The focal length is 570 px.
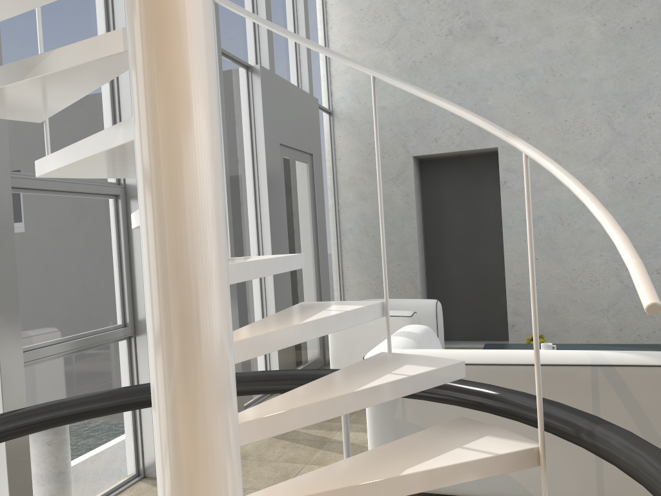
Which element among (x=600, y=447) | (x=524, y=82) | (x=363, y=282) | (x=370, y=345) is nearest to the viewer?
(x=600, y=447)

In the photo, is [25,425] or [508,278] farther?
[508,278]

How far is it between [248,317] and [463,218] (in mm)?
3053

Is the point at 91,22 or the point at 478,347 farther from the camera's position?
the point at 478,347

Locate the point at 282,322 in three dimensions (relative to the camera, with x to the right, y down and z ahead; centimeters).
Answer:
(-15, 23, 179)

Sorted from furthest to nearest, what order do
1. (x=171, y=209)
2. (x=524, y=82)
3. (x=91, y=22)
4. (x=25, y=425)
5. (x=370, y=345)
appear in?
(x=524, y=82), (x=370, y=345), (x=91, y=22), (x=25, y=425), (x=171, y=209)

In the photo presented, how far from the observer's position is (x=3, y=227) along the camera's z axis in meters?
2.31

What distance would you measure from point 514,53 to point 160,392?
563cm

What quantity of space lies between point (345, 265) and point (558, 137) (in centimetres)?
263

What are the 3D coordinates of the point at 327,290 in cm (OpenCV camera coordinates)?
(-3, 44, 587)

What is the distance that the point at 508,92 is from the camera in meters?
5.92

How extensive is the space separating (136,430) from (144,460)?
6.9 inches

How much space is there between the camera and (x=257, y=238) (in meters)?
4.68

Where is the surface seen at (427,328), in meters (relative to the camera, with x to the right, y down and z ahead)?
(0.57, 0.48, 3.39)

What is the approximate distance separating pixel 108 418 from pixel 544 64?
16.9 feet

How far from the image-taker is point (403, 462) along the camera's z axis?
1645 mm

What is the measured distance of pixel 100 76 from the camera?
1.59 metres

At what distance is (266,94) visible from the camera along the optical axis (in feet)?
15.6

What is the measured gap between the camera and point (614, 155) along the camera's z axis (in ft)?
18.4

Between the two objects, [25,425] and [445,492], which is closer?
[25,425]

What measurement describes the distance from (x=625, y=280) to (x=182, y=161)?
5438mm

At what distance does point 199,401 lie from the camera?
4.23 feet

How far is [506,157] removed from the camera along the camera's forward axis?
5.95 m
